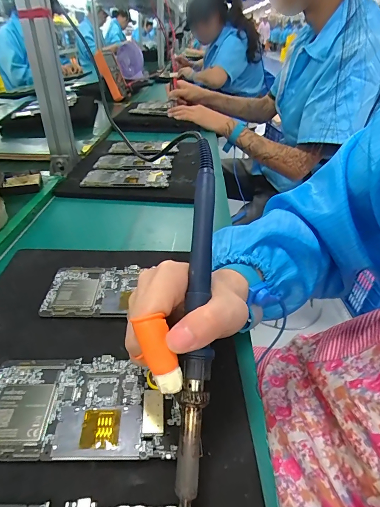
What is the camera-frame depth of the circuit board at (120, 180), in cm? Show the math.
Opposite edges: (82, 179), (168, 180)
Physical span across the line of sight ≈ 15.6 cm
Span in pixels = sqrt((168 - 82)^2 + (180 - 179)^2) = 86 px
Focal length ≈ 300 px
Distance from the camera = focal length * physical span / span in pixels = 300 * 15.6 / 86 = 54.4 cm
